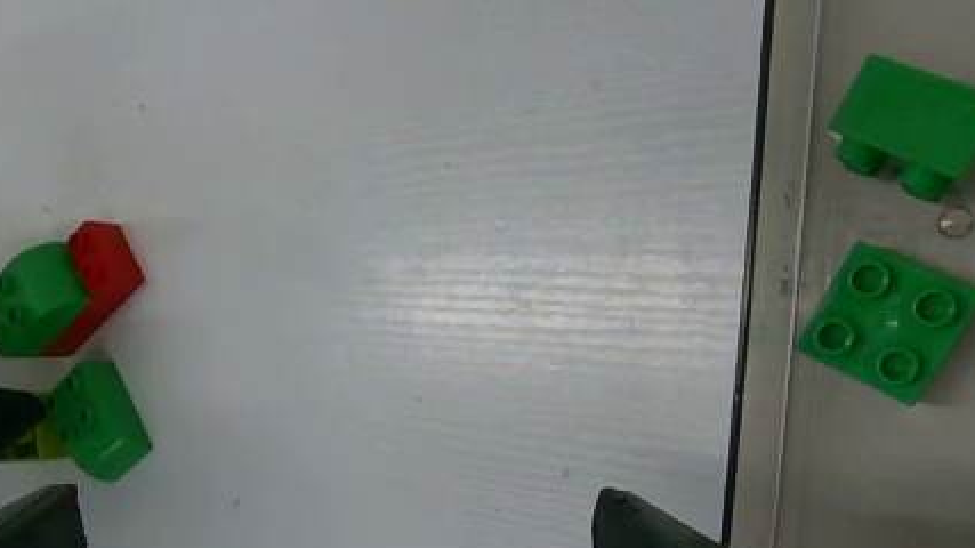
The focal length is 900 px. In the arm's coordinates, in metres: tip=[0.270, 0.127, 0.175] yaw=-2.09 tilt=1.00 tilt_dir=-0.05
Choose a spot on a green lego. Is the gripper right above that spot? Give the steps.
Green lego: pixel (909, 119)
Spot straight below the gripper: (646, 446)
Offset right in the picture: about 0.073 m
Offset up in the picture: about 0.081 m
Picture right, in the arm's axes = (cos(yaw), sin(yaw)) = (cos(-2.09), sin(-2.09)) = (-0.496, -0.868)
Picture up, in the arm's axes = (-sin(yaw), cos(yaw)) = (0.868, -0.496)
Move = offset right * picture right + offset up * picture up = 0.073 * (-0.496, -0.868) + 0.081 * (0.868, -0.496) = (0.034, -0.104) m
Target = tip + move = (0.270, 0.127) + (0.034, -0.104) = (0.304, 0.023) m
Distance to move = sqrt(0.034^2 + (-0.104)^2) = 0.109 m
Lined up (within 0.02 m)? 0.109 >= 0.02, so no
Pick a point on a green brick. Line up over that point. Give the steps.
Green brick: pixel (103, 432)
Spot straight below the gripper: (646, 446)
Offset right in the picture: about -0.230 m
Offset up in the picture: about -0.003 m
Picture right, in the arm's axes = (cos(yaw), sin(yaw)) = (cos(-2.09), sin(-2.09)) = (-0.496, -0.868)
Picture up, in the arm's axes = (-sin(yaw), cos(yaw)) = (0.868, -0.496)
Move = offset right * picture right + offset up * picture up = -0.230 * (-0.496, -0.868) + (-0.003) * (0.868, -0.496) = (0.111, 0.201) m
Target = tip + move = (0.270, 0.127) + (0.111, 0.201) = (0.381, 0.328) m
Distance to move = sqrt(0.111^2 + 0.201^2) = 0.230 m
Lined up to begin with (within 0.02 m)? 0.230 >= 0.02, so no
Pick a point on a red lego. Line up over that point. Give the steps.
Red lego: pixel (108, 268)
Spot straight below the gripper: (646, 446)
Offset right in the picture: about -0.224 m
Offset up in the picture: about 0.068 m
Picture right, in the arm's axes = (cos(yaw), sin(yaw)) = (cos(-2.09), sin(-2.09)) = (-0.496, -0.868)
Picture up, in the arm's axes = (-sin(yaw), cos(yaw)) = (0.868, -0.496)
Move = offset right * picture right + offset up * picture up = -0.224 * (-0.496, -0.868) + 0.068 * (0.868, -0.496) = (0.170, 0.161) m
Target = tip + move = (0.270, 0.127) + (0.170, 0.161) = (0.440, 0.288) m
Distance to move = sqrt(0.170^2 + 0.161^2) = 0.234 m
Lined up to begin with (within 0.02 m)? 0.234 >= 0.02, so no
